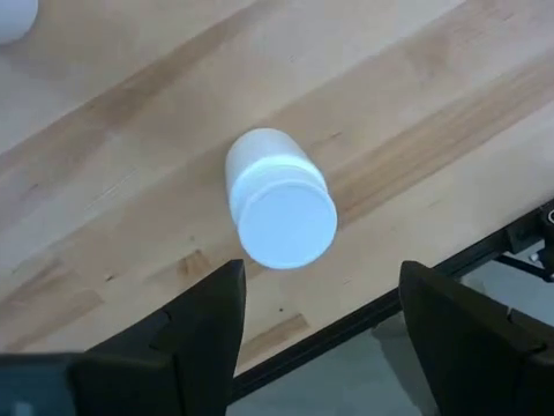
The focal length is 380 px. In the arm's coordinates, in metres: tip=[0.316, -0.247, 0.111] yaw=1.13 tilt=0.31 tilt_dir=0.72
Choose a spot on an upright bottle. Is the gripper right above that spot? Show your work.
Upright bottle: at (278, 207)
Spot straight below the gripper: (295, 228)
Offset right in the picture ≈ -0.005 m
Offset up in the picture ≈ 0.009 m
Picture right, in the arm's axes = (cos(yaw), sin(yaw)) = (cos(1.13), sin(1.13)) = (0.427, 0.904)
Picture up, in the arm's axes = (-sin(yaw), cos(yaw)) = (-0.904, 0.427)
Move = offset right × picture right + offset up × picture up = -0.005 × (0.427, 0.904) + 0.009 × (-0.904, 0.427) = (-0.010, -0.001) m
New position = tip + move = (0.316, -0.247) + (-0.010, -0.001) = (0.306, -0.248) m
Distance to move = √((-0.010)² + (-0.001)²) = 0.010 m
Lined up (within 0.02 m)? 0.010 < 0.02, so yes
